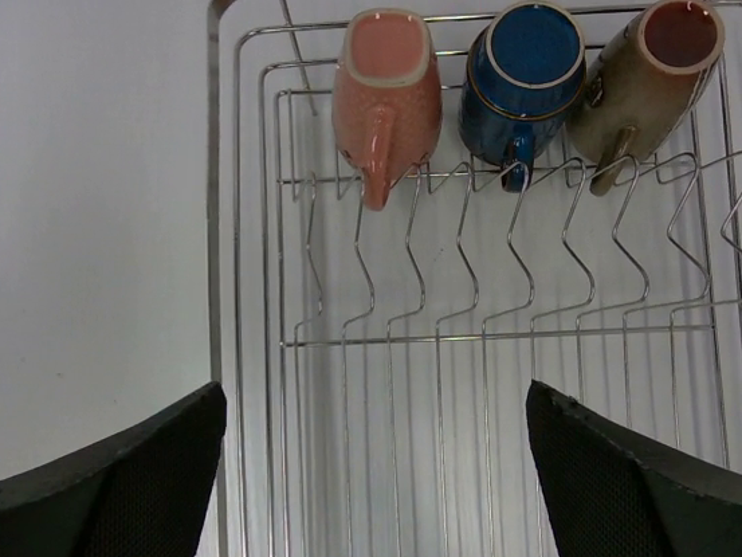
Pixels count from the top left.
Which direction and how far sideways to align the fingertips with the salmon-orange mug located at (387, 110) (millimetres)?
right: 7 millimetres

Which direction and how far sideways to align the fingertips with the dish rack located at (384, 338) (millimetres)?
right: 6 millimetres

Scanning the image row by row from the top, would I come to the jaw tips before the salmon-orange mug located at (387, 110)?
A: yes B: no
B

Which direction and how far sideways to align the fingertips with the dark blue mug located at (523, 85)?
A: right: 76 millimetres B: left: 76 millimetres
A

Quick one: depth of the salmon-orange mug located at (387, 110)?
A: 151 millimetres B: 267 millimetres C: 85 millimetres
B

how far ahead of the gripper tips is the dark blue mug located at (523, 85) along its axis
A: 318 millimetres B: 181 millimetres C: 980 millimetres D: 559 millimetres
B

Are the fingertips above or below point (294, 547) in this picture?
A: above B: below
A

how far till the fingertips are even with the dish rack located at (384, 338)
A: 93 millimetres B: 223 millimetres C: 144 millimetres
C

